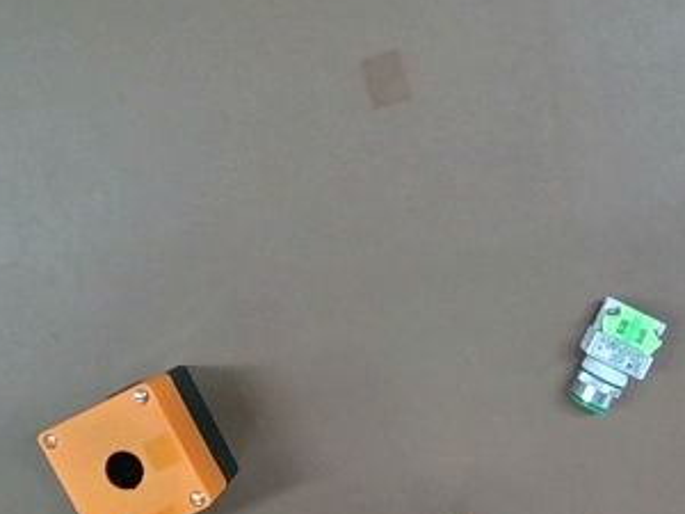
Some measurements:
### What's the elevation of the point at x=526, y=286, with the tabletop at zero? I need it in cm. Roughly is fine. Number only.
0

